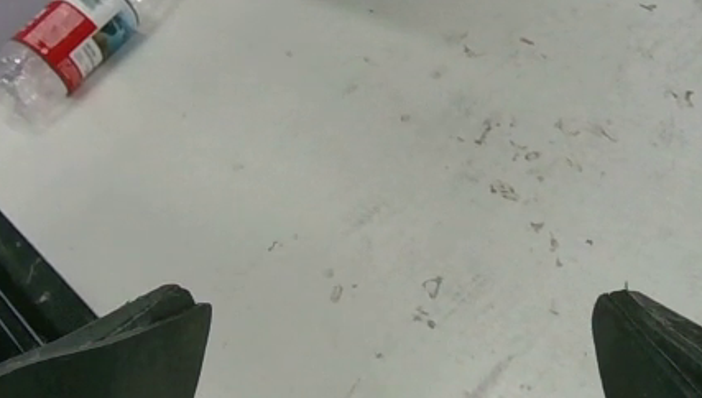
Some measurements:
Between the red-labelled bottle near (73, 30) and the point at (422, 0), how far is it? [cm] Round it. Spell it out.
twenty-nine centimetres

What distance separates the red-labelled bottle near (73, 30) from the camera? [cm] Round it. Spell it out.
sixty-one centimetres

Give me the depth of the point at (654, 96). [cm] Round it. Spell it out.
forty-six centimetres

